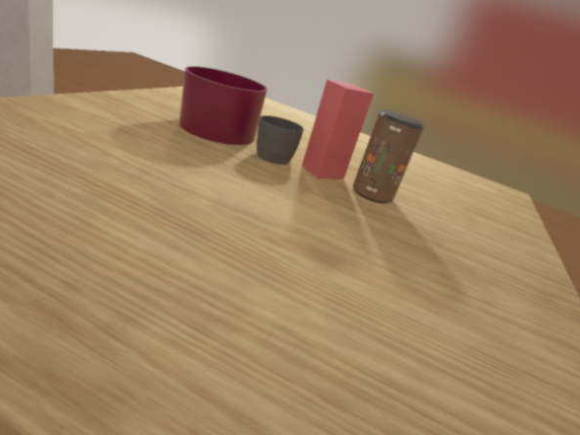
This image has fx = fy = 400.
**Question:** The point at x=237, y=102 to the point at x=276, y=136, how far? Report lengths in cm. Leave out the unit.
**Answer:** 8.4

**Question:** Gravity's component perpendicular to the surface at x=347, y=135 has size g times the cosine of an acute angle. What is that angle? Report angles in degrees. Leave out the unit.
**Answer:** 90

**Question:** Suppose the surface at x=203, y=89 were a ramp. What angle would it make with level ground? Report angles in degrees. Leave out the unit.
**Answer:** 89

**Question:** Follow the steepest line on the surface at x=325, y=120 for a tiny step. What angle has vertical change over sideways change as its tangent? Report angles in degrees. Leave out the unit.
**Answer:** 90

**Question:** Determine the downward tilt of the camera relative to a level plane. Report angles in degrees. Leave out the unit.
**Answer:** 26

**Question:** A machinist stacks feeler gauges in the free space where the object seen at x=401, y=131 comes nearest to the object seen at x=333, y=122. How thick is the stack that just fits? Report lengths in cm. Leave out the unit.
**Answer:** 2.2

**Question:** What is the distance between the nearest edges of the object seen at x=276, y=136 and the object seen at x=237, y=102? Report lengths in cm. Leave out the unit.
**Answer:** 2.0

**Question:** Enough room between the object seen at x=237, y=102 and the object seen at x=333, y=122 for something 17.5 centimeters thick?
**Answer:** no

